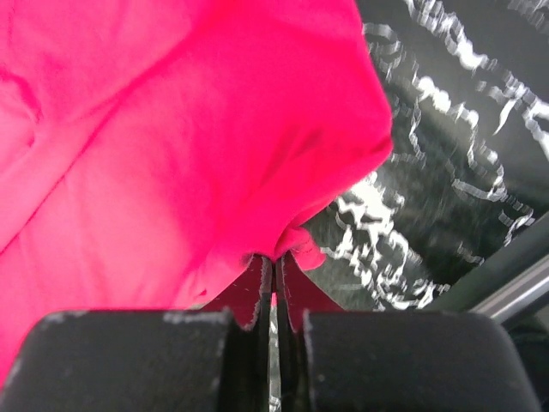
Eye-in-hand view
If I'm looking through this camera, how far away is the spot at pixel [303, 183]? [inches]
approximately 9.4 in

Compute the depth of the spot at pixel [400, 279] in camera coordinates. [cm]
approximately 27.7 cm

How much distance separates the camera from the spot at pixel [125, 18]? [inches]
approximately 9.3 in

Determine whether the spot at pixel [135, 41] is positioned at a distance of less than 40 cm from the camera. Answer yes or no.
yes

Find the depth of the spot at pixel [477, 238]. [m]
approximately 0.263 m

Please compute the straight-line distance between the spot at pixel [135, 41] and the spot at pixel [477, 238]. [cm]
approximately 29.7 cm

